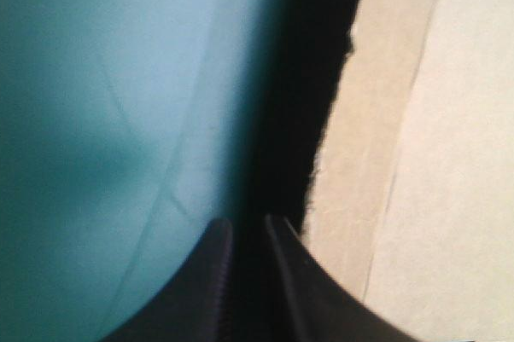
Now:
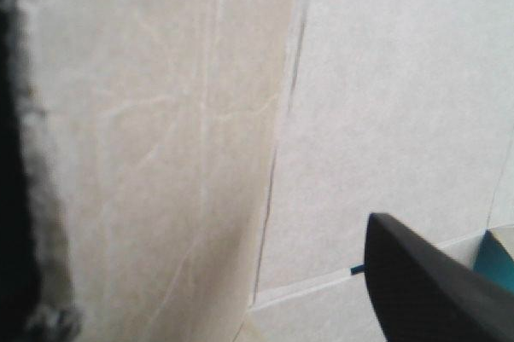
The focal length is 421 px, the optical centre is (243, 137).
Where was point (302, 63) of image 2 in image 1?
[393, 198]
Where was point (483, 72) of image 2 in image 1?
[513, 215]
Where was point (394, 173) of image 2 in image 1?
[450, 278]
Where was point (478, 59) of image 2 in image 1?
[508, 205]
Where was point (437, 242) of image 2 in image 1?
[483, 341]
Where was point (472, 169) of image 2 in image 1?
[509, 285]
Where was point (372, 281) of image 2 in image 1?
on the gripper
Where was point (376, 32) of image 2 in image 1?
[438, 184]
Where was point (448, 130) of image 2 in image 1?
[489, 253]
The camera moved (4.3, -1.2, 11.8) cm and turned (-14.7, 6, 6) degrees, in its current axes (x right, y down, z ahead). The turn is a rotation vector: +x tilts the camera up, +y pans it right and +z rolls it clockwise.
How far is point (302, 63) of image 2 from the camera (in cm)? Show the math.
Match in image 1: (393, 198)
Lens distortion: small
With the camera's turn undone = (393, 198) rotated by (14.7, -6, -6) degrees = (345, 76)
Disparity in x = 345 - 302 = 43 px
Pixels from centre = 345 - 243 = 102 px
Depth = (focal length · move right - pixels from centre · move ahead) / disparity = (421 · 4.3 - 102 · 11.8) / 43 = (1810.3 - 1203.6) / 43 = 606.7 / 43 = 14.1 cm
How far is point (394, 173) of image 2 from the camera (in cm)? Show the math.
Match in image 1: (450, 278)
Lens distortion: small
With the camera's turn undone = (450, 278) rotated by (14.7, -6, -6) degrees = (397, 144)
Disparity in y = 144 - 173 = -29 px
Pixels from centre = 144 - 137 = 7 px
Depth = (focal length · move down - pixels from centre · move ahead) / disparity = (421 · (-1.2) - 7 · 11.8) / (-29) = (-505.2 - 82.6) / (-29) = -587.8 / (-29) = 20.3 cm
